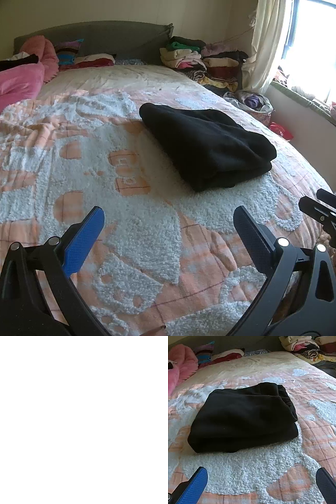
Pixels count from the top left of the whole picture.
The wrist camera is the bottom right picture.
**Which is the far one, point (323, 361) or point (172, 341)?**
Point (172, 341) is more distant.

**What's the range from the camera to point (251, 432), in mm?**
About 215 millimeters.

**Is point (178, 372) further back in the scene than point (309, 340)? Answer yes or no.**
no

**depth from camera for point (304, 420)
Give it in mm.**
It's about 266 millimeters away.

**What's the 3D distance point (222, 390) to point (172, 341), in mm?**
About 2462 millimeters apart.

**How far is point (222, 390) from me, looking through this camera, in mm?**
Looks like 397 millimeters.

